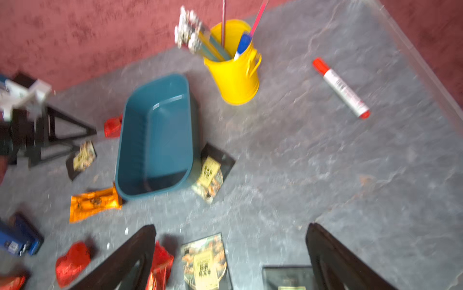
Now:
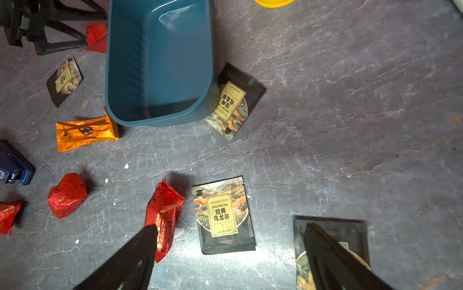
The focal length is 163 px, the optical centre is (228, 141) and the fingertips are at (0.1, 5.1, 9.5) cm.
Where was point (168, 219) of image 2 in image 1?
[159, 277]
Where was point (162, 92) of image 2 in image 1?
[159, 165]
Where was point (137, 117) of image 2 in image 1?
[139, 190]
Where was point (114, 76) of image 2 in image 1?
[123, 160]
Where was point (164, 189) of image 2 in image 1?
[157, 250]
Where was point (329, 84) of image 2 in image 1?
[278, 156]
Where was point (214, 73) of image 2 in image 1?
[195, 152]
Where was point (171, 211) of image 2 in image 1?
[163, 270]
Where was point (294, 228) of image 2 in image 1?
[263, 277]
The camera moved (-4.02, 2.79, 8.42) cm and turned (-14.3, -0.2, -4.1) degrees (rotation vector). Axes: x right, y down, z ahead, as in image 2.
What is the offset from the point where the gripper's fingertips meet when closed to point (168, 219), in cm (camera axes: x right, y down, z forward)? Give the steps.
Match in image 1: (159, 277)
Lens distortion: small
Without the rotation = (159, 277) rotated by (14.3, 0.2, 4.1) degrees = (163, 215)
Shift in x = 163 - 168 = -5 px, too small to triangulate
Depth by eye ≈ 21.8 cm
Right of the camera ≈ -8.0 cm
Down from the camera ≈ 9.7 cm
From the fingertips = (right, down, depth) - fingertips = (-8.0, 9.7, 21.8) - (0.1, 5.1, 9.5) = (-8.1, 4.6, 12.3) cm
Between the fingers? no
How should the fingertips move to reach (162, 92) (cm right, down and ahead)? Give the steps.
Match in image 1: (159, 165)
Lens distortion: small, but non-square pixels can throw off triangulation
Depth by eye ≈ 28.4 cm
Right of the camera ≈ -11.5 cm
Down from the camera ≈ -8.1 cm
From the fingertips = (right, down, depth) - fingertips = (-11.5, -8.1, 28.4) - (0.1, 5.1, 9.5) = (-11.6, -13.2, 18.9) cm
Between the fingers? no
